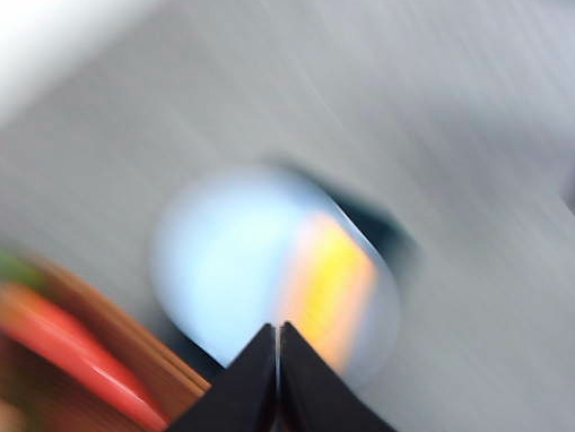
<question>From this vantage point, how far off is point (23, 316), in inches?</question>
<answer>15.9 inches</answer>
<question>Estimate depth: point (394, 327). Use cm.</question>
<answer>48.6 centimetres</answer>
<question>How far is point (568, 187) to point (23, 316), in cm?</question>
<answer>56.9 centimetres</answer>
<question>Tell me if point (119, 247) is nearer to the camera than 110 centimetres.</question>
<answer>yes</answer>
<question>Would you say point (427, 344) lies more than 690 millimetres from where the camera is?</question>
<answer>no</answer>
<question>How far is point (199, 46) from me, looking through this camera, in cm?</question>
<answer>70.4 centimetres</answer>
